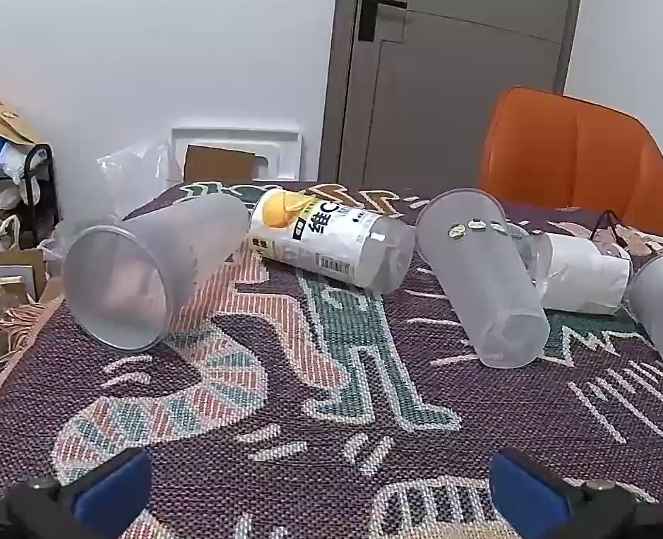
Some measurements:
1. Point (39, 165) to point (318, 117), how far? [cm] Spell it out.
Ninety-six centimetres
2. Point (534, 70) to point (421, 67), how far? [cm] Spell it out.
Forty-two centimetres
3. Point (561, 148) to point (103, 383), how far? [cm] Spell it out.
Eighty-nine centimetres
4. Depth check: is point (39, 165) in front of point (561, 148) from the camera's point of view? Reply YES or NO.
NO
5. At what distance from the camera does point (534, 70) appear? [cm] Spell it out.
One hundred sixty-nine centimetres
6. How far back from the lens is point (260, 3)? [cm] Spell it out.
One hundred fifty-three centimetres
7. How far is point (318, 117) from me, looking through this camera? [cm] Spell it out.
One hundred seventy-two centimetres
